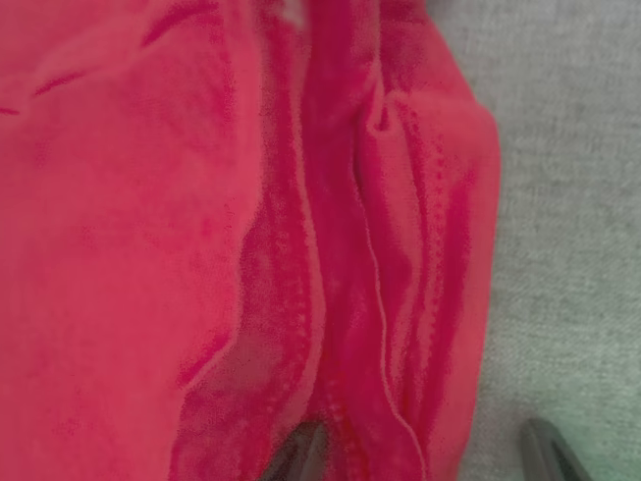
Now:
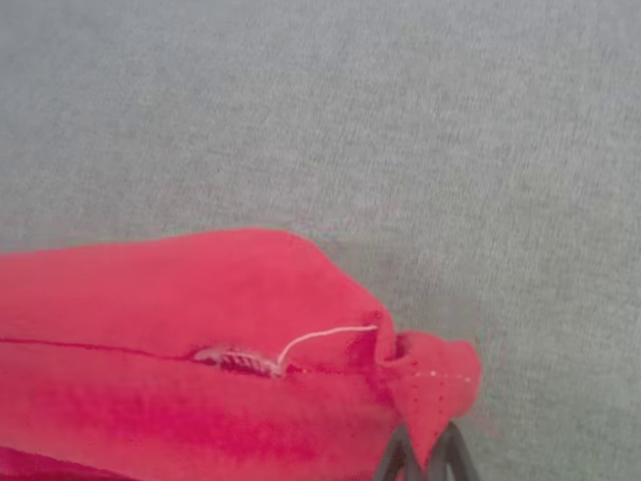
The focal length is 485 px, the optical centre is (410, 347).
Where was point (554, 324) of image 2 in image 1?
[556, 62]
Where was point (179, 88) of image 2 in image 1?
out of view
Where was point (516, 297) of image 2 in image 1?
[491, 29]
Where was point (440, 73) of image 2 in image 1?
out of view
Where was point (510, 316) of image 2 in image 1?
[483, 59]
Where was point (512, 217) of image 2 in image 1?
out of view
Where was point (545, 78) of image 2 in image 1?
out of view
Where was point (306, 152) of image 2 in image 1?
out of view
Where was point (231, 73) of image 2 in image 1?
out of view
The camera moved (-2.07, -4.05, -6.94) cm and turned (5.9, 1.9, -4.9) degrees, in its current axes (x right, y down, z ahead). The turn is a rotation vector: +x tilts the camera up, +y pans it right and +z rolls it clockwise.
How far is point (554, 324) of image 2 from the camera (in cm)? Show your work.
Match in image 1: (556, 62)
Lens distortion: small
With the camera's turn undone = (556, 62) rotated by (-5.9, -1.9, 4.9) degrees = (552, 140)
Disparity in y = 140 - 324 = -184 px
Pixels from centre = 140 - 347 = -207 px
Depth = (focal length * move down - pixels from centre * move ahead) / disparity = (485 * (-4.05) - (-207) * (-6.94)) / (-184) = (-1964.25 - 1436.58) / (-184) = -3400.83 / (-184) = 18.5 cm
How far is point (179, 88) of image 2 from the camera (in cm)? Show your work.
Match in image 1: out of view, so can't triangulate
Depth: about 24.0 cm
